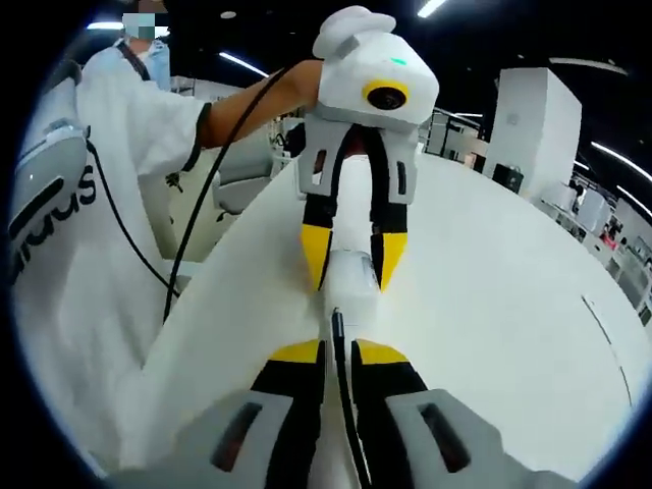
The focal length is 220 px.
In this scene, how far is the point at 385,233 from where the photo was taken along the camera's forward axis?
0.504ft

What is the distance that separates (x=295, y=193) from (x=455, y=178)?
73.2cm

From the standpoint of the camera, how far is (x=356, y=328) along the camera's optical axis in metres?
0.147

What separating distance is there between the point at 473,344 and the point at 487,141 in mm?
3667

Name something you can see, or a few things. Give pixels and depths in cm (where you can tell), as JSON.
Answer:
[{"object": "table", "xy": [509, 285], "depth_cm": 20.3}, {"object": "cable", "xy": [339, 357]}, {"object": "charger", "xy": [354, 277], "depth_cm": 14.0}]

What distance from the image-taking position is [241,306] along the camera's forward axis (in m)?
0.150

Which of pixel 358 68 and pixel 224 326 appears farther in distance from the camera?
pixel 224 326

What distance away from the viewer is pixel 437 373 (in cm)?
11.6

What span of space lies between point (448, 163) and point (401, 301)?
1.394 metres

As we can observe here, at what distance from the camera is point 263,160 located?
4.677 ft

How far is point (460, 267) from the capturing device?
22.8 cm

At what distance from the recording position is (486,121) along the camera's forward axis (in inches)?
93.01

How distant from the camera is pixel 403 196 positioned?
15.4 centimetres

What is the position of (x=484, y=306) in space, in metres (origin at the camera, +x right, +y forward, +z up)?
(0.147, 0.173, -0.059)

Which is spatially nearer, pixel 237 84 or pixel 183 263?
pixel 183 263

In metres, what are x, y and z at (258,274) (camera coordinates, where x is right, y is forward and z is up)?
(-0.071, 0.183, -0.024)

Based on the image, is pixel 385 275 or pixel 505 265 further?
pixel 505 265

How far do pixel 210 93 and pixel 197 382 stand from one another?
6043 mm
